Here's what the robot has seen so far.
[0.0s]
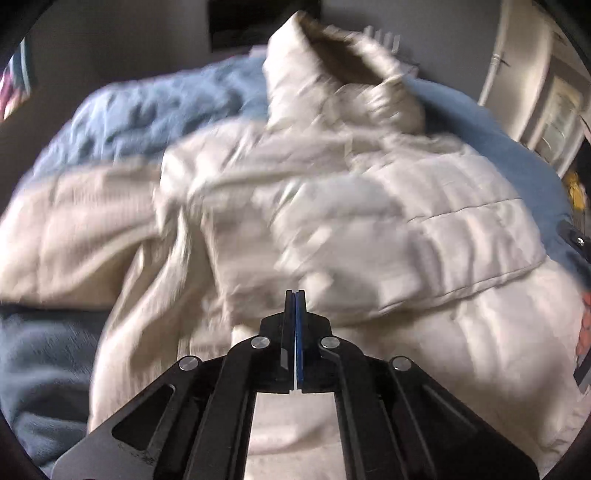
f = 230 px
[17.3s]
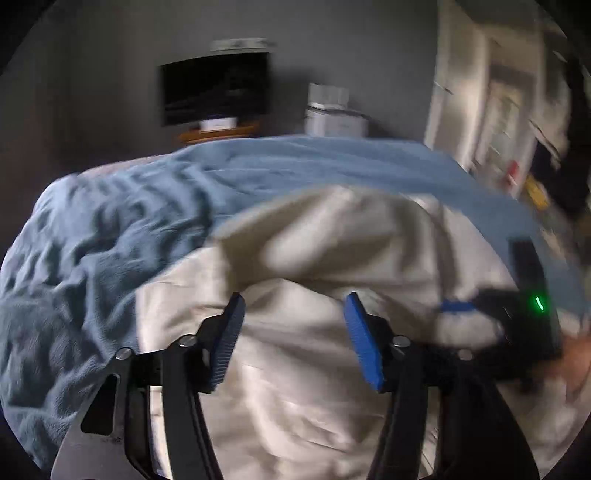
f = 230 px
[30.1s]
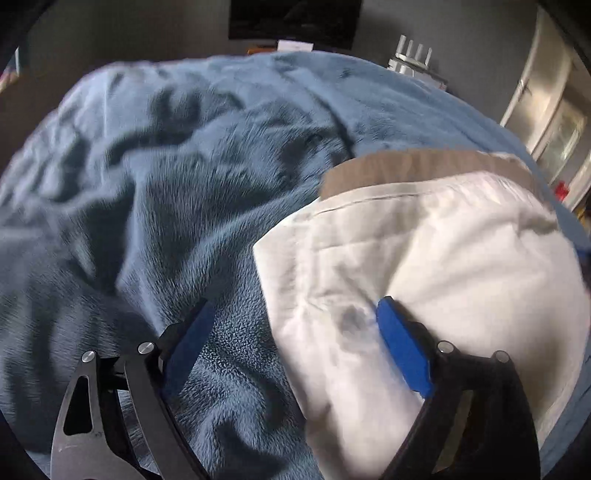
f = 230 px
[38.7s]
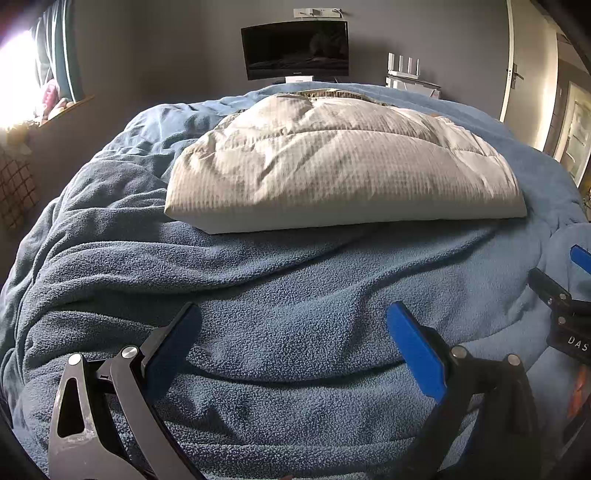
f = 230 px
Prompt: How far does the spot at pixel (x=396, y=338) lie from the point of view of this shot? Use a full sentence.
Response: The distance between the lens and the spot at pixel (x=396, y=338) is 9.7 cm.

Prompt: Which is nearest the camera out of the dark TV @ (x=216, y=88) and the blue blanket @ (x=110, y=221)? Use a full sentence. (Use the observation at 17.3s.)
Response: Of the dark TV @ (x=216, y=88) and the blue blanket @ (x=110, y=221), the shallower in depth is the blue blanket.

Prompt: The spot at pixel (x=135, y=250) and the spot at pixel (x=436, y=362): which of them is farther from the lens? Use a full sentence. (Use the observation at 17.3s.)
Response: Comparing the spot at pixel (x=135, y=250) with the spot at pixel (x=436, y=362), the object at greater depth is the spot at pixel (x=135, y=250).

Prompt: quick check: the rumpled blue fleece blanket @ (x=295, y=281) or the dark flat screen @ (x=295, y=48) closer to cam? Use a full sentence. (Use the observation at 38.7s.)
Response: Of the dark flat screen @ (x=295, y=48) and the rumpled blue fleece blanket @ (x=295, y=281), the one nearer the lens is the rumpled blue fleece blanket.

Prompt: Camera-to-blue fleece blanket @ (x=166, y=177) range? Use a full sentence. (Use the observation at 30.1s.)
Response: The blue fleece blanket @ (x=166, y=177) appears at a camera distance of 15.6 cm.

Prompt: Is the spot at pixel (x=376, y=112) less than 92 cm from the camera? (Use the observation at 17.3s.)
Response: no

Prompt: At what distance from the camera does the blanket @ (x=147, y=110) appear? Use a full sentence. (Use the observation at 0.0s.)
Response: The distance from the camera to the blanket @ (x=147, y=110) is 32.8 cm.

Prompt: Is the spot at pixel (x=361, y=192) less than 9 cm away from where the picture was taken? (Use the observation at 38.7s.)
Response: no

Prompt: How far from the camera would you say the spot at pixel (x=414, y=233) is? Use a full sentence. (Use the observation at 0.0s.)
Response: The spot at pixel (x=414, y=233) has a depth from the camera of 20.0 cm.

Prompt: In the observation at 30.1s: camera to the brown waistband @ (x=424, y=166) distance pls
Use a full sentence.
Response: The camera sees the brown waistband @ (x=424, y=166) at a depth of 12.8 cm.

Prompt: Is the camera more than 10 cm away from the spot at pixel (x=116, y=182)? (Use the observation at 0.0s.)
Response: yes

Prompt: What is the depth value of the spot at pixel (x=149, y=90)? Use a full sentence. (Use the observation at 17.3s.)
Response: From where the picture was taken, the spot at pixel (x=149, y=90) is about 105.0 cm away.

